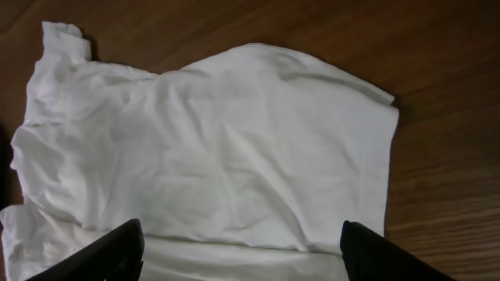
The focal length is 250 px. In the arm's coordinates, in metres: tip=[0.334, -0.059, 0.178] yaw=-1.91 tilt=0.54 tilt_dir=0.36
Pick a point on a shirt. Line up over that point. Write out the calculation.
Shirt: pixel (211, 148)
Going straight down, the gripper lands at: (313, 168)
Offset right in the image ≈ -0.126 m
Offset up in the image ≈ 0.018 m
Image right, in the arm's axes = (cos(yaw), sin(yaw)) = (cos(-1.91), sin(-1.91)) = (-0.333, -0.943)
Image up, in the arm's axes = (-sin(yaw), cos(yaw)) = (0.943, -0.333)
Move = offset right × image right + offset up × image up = -0.126 × (-0.333, -0.943) + 0.018 × (0.943, -0.333) = (0.059, 0.113) m
New position = tip + move = (0.334, -0.059) + (0.059, 0.113) = (0.393, 0.054) m
Distance to move = √(0.059² + 0.113²) = 0.127 m
Already lined up (within 0.02 m)? 0.127 ≥ 0.02, so no
